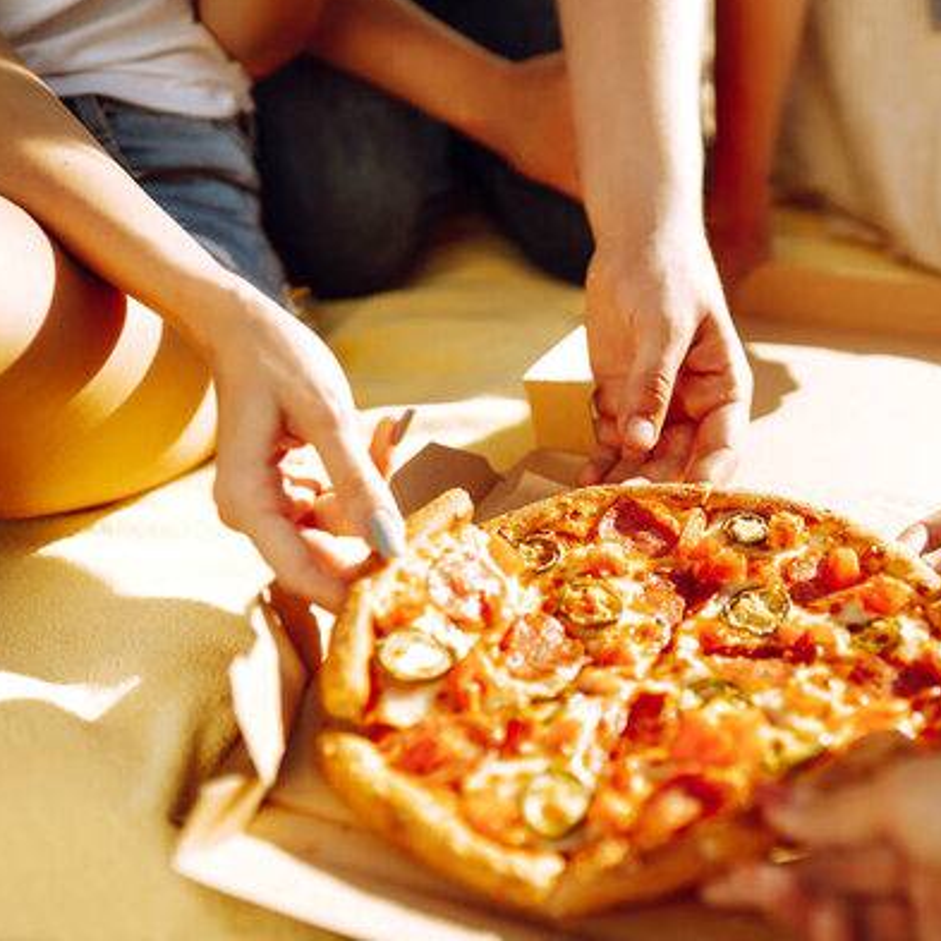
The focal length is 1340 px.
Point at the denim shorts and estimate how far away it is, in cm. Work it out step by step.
Position in the image: (192, 178)
Edges: (68, 96), (286, 288)
Size in the image = √((286 - 68)² + (288 - 96)²) = 290 px
Physical size ≈ 18.8 cm
Depth = focal length × physical size / size in the image = 1340 × 18.8 / 290 = 86.9 cm
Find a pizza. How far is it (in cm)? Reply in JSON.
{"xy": [630, 685], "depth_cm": 60.8}
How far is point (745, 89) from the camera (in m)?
1.119
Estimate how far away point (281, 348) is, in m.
0.618
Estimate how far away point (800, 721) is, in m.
0.582
